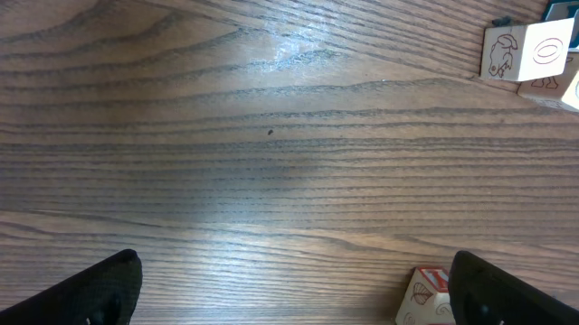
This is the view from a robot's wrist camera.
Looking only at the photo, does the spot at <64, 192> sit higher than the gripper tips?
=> Yes.
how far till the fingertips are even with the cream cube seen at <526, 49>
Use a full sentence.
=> Along where the gripper points, the separation between its tips and the cream cube seen at <526, 49> is 10.2 centimeters.
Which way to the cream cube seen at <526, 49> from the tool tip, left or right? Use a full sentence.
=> To bring the tool in line with the cream cube seen at <526, 49>, nudge it right.
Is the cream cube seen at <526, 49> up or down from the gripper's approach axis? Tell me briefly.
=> Move up.
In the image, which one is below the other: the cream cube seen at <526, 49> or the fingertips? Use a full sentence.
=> The fingertips appear below the cream cube seen at <526, 49> in the image.
